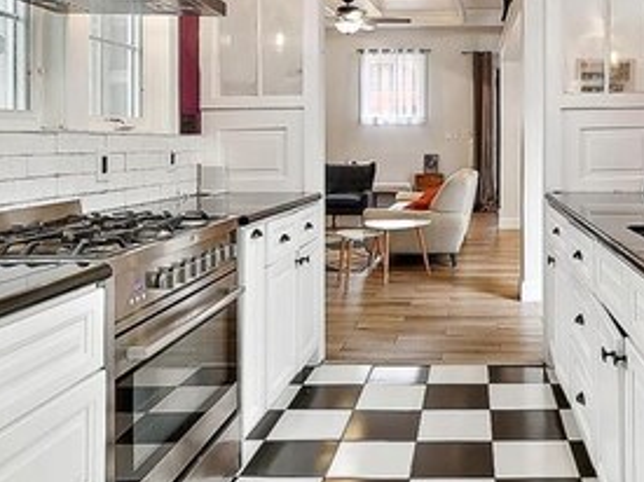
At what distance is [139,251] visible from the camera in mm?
1845

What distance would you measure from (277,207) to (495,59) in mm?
8170

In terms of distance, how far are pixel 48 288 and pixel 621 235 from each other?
1303 mm

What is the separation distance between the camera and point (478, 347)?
3.93m

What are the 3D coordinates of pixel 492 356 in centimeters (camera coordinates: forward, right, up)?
(375, 88, -58)

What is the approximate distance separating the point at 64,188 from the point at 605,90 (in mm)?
2472

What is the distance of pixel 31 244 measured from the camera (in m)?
1.95

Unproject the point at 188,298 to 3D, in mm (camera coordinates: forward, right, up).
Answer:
(2155, -345, -144)

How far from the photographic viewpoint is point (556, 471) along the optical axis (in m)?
2.47

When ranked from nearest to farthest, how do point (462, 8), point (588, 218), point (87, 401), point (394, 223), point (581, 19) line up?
point (87, 401)
point (588, 218)
point (581, 19)
point (394, 223)
point (462, 8)

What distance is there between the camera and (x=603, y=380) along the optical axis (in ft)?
6.53

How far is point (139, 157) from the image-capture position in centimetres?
318

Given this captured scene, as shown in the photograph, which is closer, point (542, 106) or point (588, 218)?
point (588, 218)

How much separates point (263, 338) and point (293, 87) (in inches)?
58.2

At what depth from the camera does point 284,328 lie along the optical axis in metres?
3.16

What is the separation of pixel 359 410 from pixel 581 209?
4.10 ft

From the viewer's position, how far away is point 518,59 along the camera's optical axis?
8.24 metres

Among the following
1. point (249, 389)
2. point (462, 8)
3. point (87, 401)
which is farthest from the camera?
point (462, 8)

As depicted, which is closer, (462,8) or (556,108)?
(556,108)

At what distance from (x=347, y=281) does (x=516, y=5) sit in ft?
9.17

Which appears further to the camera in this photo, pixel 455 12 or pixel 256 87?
pixel 455 12

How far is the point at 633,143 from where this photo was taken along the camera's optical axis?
11.5ft

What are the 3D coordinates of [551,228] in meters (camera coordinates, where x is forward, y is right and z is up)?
(3.27, 1.05, 0.05)
